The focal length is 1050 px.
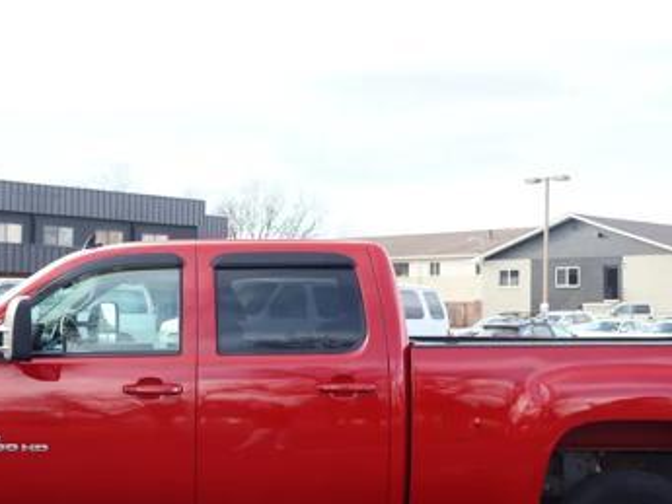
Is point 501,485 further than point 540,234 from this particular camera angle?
No

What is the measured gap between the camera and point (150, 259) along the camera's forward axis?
5.69 metres

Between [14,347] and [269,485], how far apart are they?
58.3 inches

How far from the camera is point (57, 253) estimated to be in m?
49.4

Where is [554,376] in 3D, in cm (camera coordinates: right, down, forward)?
(112, 64, 551)

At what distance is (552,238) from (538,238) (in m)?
0.89

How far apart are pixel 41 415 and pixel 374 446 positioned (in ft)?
5.63

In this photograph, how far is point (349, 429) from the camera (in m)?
5.39

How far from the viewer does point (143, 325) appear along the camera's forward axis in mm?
5562

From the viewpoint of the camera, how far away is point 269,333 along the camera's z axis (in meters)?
5.57

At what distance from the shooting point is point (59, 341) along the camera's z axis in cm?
553

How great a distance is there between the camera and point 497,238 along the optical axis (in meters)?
77.6

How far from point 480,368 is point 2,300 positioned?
8.36 feet

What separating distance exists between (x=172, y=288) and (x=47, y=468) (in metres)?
1.13

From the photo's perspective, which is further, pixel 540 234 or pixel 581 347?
pixel 540 234

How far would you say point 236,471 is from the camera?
211 inches

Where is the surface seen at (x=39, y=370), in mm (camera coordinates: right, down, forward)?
(-1534, 616, 5370)

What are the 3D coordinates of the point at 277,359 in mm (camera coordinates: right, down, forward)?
(-305, 558, 5473)

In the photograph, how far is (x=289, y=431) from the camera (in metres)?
5.38

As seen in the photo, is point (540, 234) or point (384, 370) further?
point (540, 234)

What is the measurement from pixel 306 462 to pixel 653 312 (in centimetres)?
5240
